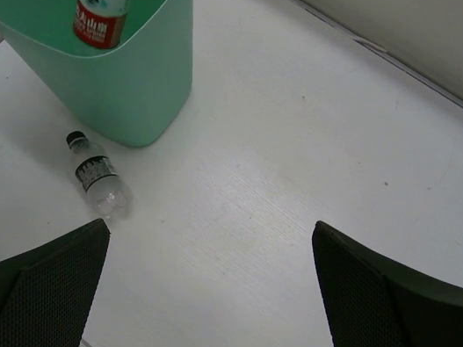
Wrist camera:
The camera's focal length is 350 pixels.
forward reach from the jaw tips to the dark-labelled bottle near (x=97, y=177): 245 mm.
TCP to the bin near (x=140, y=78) along tool axis: 271 mm.
left or right from the gripper to the bin: Left.
camera range to the red-labelled bottle near (x=98, y=12): 428 mm.
the dark-labelled bottle near (x=97, y=177) left or right of hand: Left.
the red-labelled bottle near (x=98, y=12) lateral side relative to the gripper: Left.
